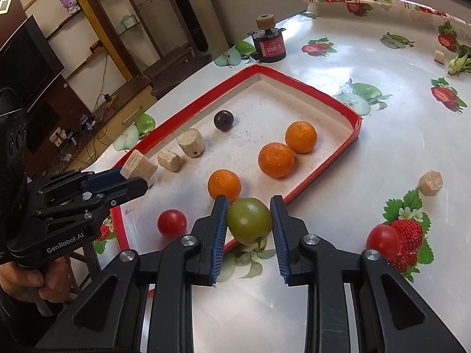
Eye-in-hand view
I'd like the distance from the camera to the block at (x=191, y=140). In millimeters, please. 251 mm
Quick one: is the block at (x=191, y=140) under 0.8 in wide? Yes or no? no
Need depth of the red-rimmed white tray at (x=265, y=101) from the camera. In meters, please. 0.300 m
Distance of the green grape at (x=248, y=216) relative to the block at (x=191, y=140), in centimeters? 17.0 cm
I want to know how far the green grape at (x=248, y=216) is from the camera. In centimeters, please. 10.4 cm
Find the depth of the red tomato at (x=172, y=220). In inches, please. 7.5 in
